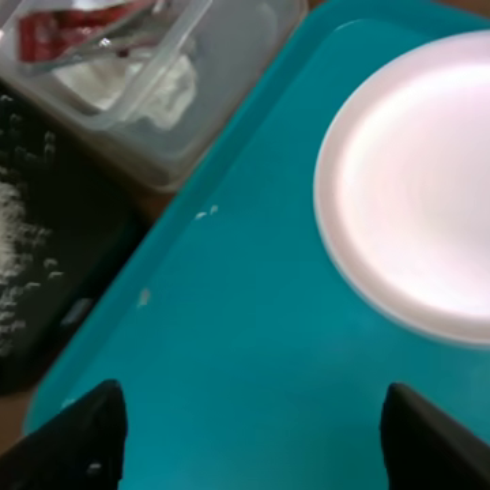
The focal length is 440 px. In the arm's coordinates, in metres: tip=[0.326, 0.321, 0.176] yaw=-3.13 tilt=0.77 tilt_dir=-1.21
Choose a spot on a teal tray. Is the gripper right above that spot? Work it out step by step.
Teal tray: at (248, 351)
Going straight down, the gripper lands at: (349, 383)
Gap right in the picture: about -0.064 m
Gap up in the picture: about 0.018 m
Picture right, in the arm's axes = (cos(yaw), sin(yaw)) = (cos(-3.13), sin(-3.13)) = (-1.000, -0.012)
Picture up, in the arm's axes = (-sin(yaw), cos(yaw)) = (0.012, -1.000)
Move = gap right * picture right + gap up * picture up = -0.064 * (-1.000, -0.012) + 0.018 * (0.012, -1.000) = (0.064, -0.017) m
Target = tip + move = (0.326, 0.321) + (0.064, -0.017) = (0.390, 0.304) m
Length of the move = sqrt(0.064^2 + (-0.017)^2) = 0.066 m
Lined up (within 0.02 m)? 0.066 >= 0.02, so no
